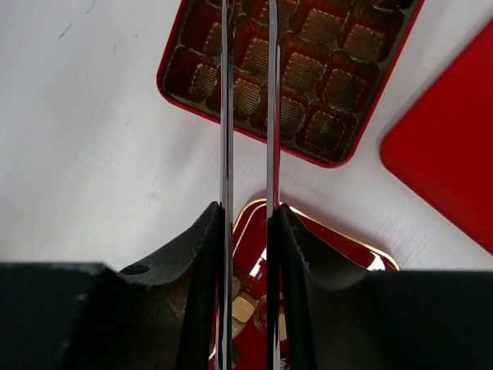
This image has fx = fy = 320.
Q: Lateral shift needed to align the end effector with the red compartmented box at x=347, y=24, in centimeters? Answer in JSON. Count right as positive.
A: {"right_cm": 8.3}
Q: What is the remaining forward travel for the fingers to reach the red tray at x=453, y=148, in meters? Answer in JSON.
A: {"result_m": 0.122}
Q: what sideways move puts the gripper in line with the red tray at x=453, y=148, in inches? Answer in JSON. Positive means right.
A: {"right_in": 7.2}
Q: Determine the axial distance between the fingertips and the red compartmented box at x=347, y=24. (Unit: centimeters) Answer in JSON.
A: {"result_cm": 20.3}
